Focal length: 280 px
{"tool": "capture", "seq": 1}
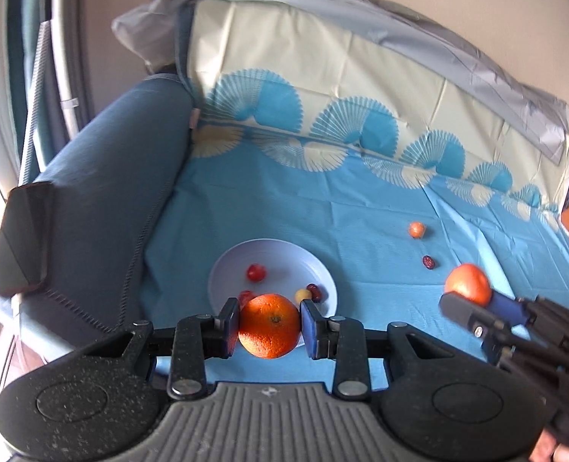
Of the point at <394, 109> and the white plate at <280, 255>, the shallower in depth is the white plate at <280, 255>.
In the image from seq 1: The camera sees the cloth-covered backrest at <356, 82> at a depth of 65.7 centimetres.
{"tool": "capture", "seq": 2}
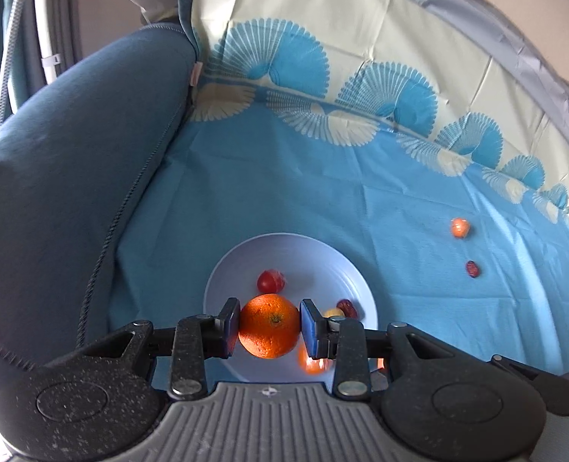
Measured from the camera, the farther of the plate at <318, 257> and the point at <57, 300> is the plate at <318, 257>.
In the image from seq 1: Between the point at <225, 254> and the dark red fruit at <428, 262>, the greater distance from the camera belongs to the dark red fruit at <428, 262>.
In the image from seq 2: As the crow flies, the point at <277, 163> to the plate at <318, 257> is 19.6 centimetres.
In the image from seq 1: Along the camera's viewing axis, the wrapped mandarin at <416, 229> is 58.2 centimetres out.
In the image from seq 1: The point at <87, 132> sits 37.7 centimetres from the camera.
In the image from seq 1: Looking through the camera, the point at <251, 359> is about 34.8 centimetres away.
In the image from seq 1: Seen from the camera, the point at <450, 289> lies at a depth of 17.4 centimetres.
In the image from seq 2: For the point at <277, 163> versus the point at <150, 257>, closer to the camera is the point at <150, 257>.
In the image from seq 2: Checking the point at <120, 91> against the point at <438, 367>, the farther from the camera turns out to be the point at <120, 91>.
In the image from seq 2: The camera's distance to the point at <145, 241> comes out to 31.3 centimetres.
